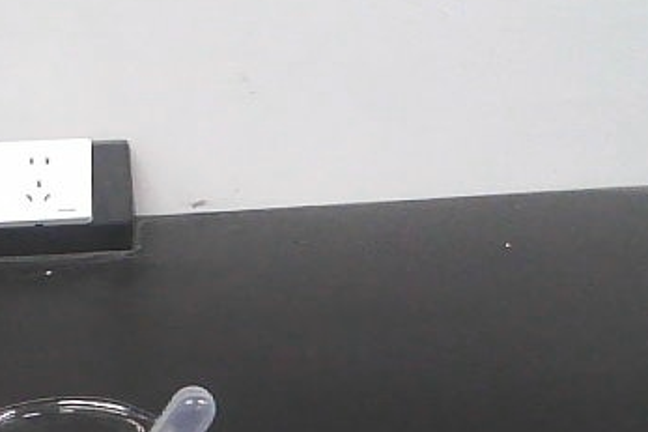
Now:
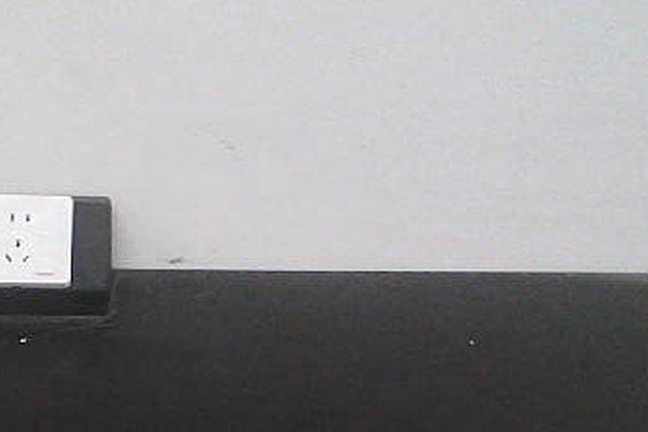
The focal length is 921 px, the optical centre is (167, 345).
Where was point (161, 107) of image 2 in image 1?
[174, 42]
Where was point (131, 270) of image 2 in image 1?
[154, 216]
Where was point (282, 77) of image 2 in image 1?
[293, 2]
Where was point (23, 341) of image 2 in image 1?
[48, 274]
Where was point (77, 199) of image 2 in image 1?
[95, 142]
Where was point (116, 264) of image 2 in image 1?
[139, 209]
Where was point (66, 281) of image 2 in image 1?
[88, 216]
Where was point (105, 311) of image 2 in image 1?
[129, 246]
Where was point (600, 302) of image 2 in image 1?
[639, 209]
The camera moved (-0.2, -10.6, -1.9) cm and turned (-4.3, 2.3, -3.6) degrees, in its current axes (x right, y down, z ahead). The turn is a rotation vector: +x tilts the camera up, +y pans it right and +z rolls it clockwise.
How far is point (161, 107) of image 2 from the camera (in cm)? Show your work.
Match in image 1: (174, 42)
Lens distortion: small
Corrected for the turn = (174, 42) rotated by (4.3, -2.3, 3.6) degrees = (158, -37)
Disparity in y = -37 - 107 = -144 px
Pixels from centre = -37 - 345 = -382 px
Depth = (focal length * move down - pixels from centre * move ahead) / disparity = (921 * (-10.6) - (-382) * (-1.9)) / (-144) = (-9762.6 - 725.8) / (-144) = -10488.4 / (-144) = 72.8 cm
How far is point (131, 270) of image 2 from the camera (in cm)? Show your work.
Match in image 1: (154, 216)
Lens distortion: small
Corrected for the turn = (154, 216) rotated by (4.3, -2.3, 3.6) degrees = (127, 143)
Disparity in y = 143 - 270 = -127 px
Pixels from centre = 143 - 345 = -202 px
Depth = (focal length * move down - pixels from centre * move ahead) / disparity = (921 * (-10.6) - (-202) * (-1.9)) / (-127) = (-9762.6 - 383.8) / (-127) = -10146.4 / (-127) = 79.9 cm
